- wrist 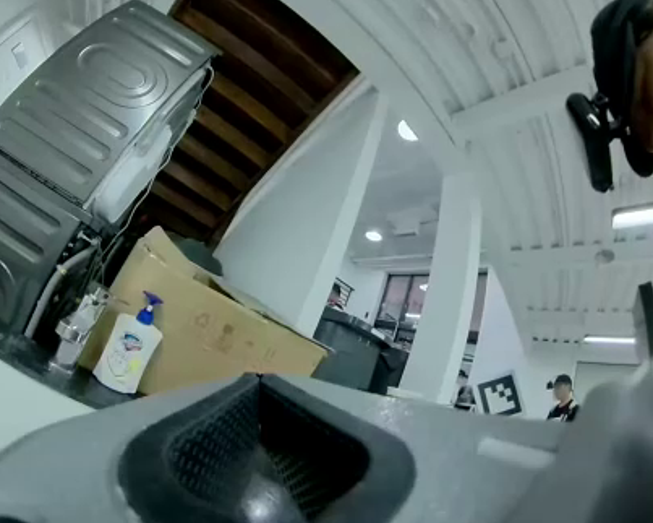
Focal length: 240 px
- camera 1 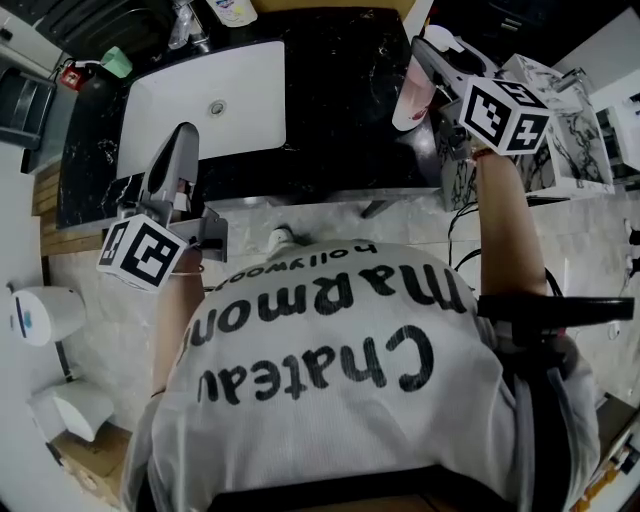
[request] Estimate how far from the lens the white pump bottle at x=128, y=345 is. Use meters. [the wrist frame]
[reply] That's 0.33 metres.
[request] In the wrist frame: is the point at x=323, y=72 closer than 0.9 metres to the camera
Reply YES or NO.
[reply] NO
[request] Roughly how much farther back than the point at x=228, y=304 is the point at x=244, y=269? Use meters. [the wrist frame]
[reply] Roughly 1.07 metres farther from the camera.
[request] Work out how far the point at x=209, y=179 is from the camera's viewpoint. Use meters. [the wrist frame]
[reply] It's about 1.96 metres away.
